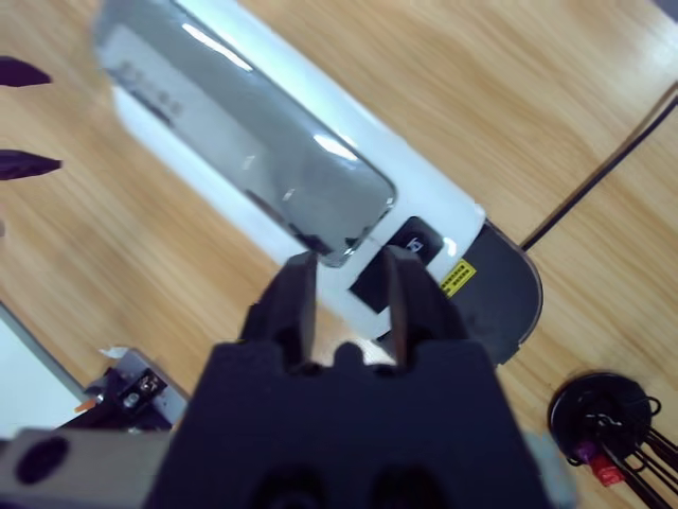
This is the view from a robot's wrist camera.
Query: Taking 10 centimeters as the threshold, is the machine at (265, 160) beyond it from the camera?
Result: yes
